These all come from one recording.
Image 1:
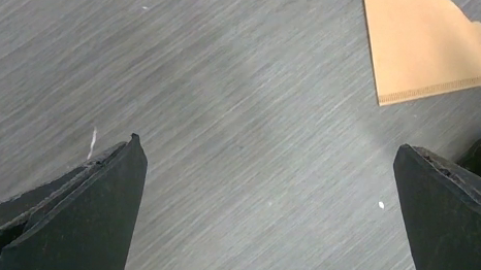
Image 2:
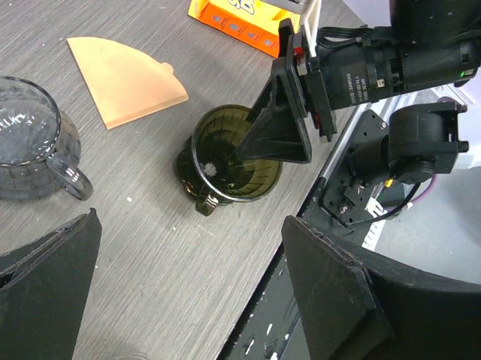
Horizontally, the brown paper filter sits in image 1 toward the right.
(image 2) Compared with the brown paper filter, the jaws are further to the right in the image.
